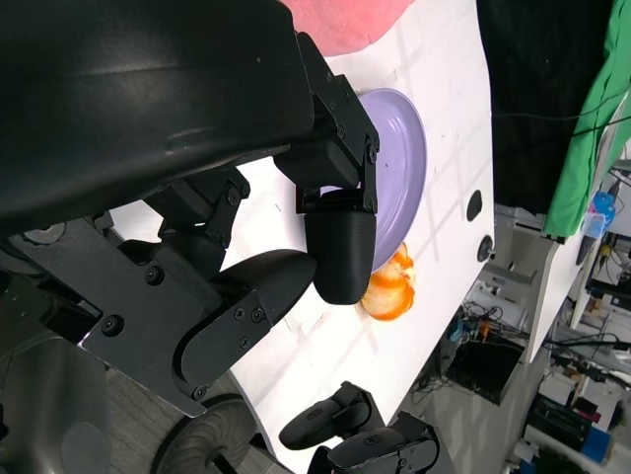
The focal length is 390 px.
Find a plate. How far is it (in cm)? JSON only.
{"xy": [399, 163], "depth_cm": 45.4}
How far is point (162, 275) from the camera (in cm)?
8.2
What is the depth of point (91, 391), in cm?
39.8
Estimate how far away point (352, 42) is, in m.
0.26
